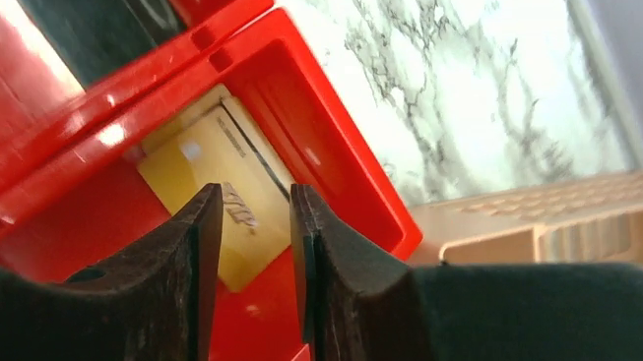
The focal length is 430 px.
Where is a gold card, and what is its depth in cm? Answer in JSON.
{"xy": [214, 153], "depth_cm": 22.2}
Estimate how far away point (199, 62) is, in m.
0.149
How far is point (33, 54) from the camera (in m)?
0.197
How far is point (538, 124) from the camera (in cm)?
34.4
